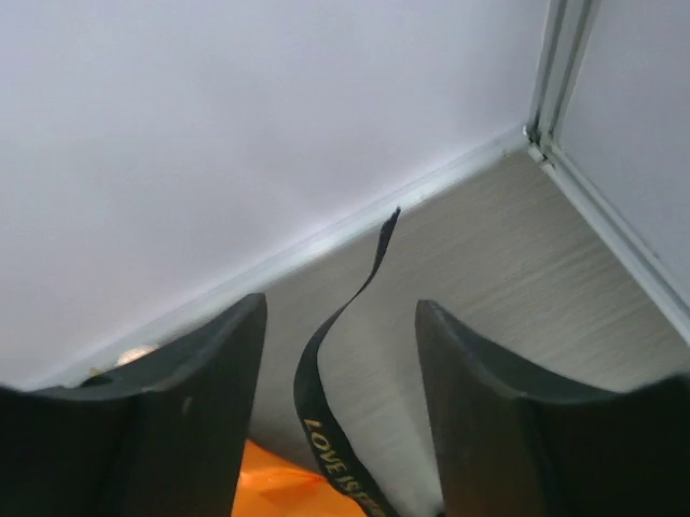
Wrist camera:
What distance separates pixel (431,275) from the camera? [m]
0.501 metres
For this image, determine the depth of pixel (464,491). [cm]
8.9 centimetres
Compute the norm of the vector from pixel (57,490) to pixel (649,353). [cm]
49.2 centimetres
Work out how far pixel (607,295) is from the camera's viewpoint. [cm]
43.8 centimetres
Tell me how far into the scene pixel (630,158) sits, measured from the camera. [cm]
43.4 centimetres
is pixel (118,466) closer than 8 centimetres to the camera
Yes
